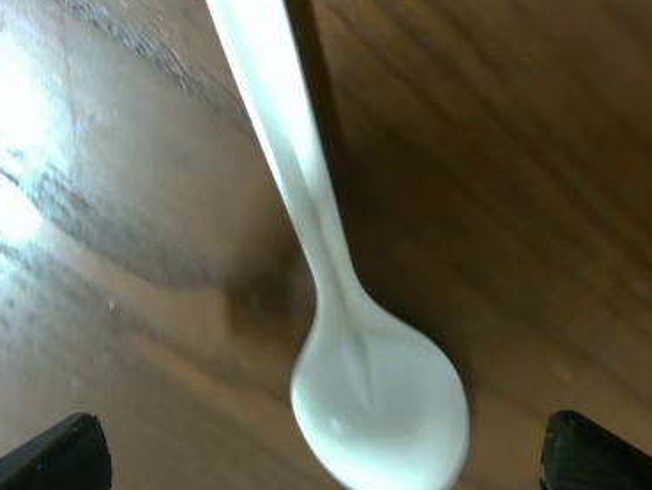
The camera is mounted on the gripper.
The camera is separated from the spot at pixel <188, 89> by 10.3 cm.
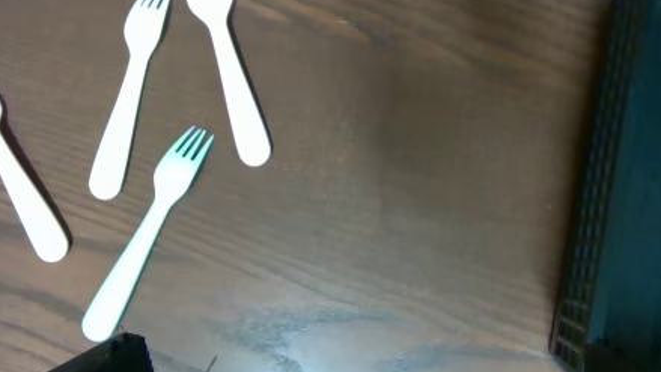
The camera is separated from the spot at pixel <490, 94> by 33.5 cm.
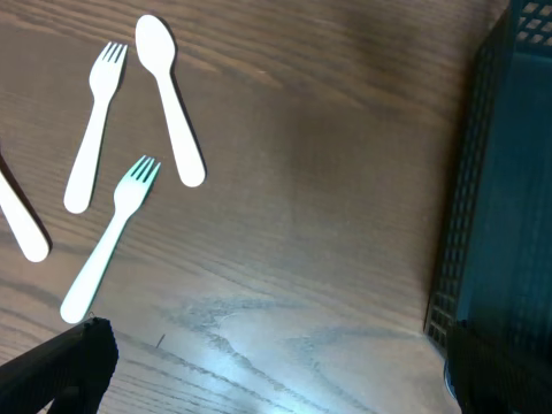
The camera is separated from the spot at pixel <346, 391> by 31.1 cm.
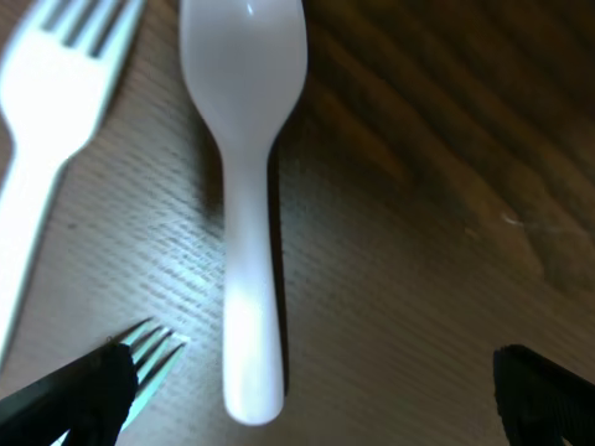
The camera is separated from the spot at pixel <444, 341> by 14.9 cm.
